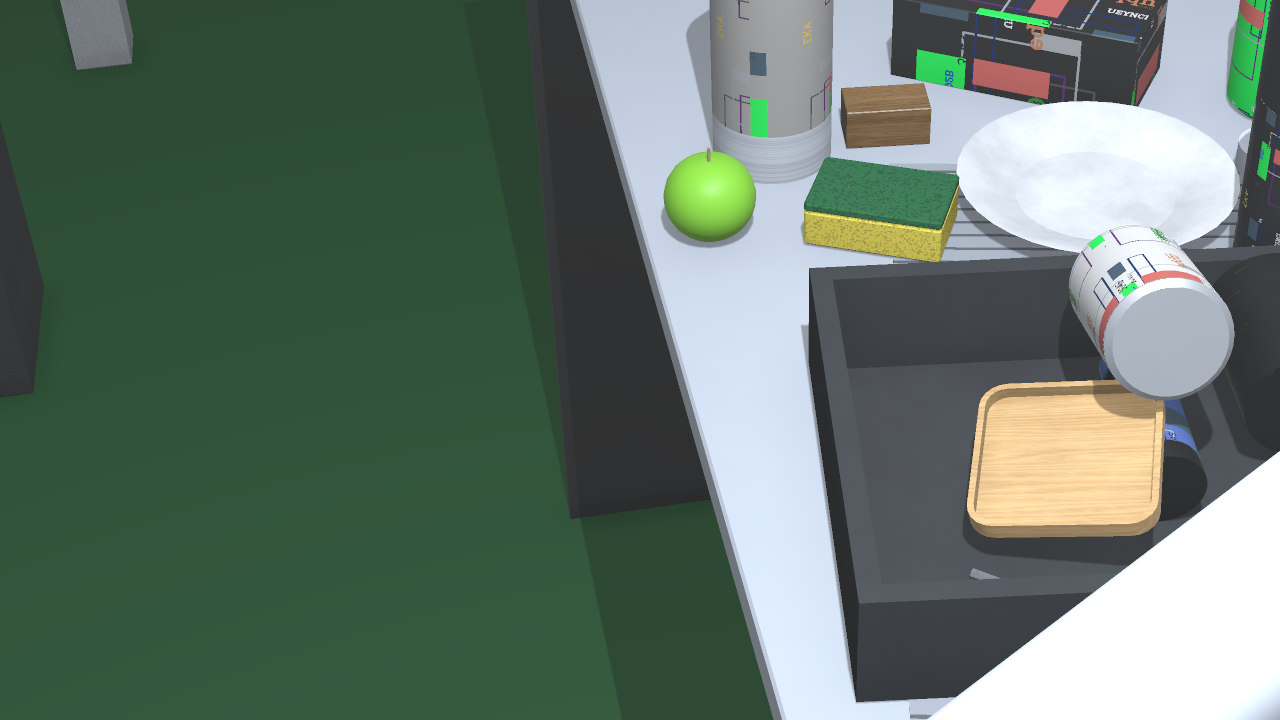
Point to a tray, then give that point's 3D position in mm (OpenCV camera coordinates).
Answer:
(1066,461), at (248, 59, 1245)

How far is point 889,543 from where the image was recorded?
4.128 feet

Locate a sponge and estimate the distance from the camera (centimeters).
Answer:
(881, 209), 147.4 centimeters

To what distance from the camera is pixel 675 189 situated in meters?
1.49

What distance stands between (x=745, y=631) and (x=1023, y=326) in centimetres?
120.4

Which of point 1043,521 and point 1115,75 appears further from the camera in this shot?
point 1115,75

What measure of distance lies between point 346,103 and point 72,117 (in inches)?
17.64

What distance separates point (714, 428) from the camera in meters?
1.35

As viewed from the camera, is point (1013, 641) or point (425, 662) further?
point (425, 662)

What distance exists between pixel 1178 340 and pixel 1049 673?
0.64 m

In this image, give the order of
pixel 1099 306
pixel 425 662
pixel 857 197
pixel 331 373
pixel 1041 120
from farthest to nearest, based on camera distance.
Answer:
pixel 331 373, pixel 425 662, pixel 1041 120, pixel 857 197, pixel 1099 306

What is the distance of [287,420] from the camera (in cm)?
286.2

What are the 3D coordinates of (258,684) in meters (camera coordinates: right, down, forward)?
(-0.442, 0.376, 2.485)

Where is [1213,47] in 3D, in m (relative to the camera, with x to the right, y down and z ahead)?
(0.454, -0.247, 1.695)

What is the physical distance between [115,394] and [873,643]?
1.97 metres

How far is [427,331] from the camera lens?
118.26 inches

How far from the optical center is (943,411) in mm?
1351

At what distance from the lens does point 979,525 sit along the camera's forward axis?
122.5 cm

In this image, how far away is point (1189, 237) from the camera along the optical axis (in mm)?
1456
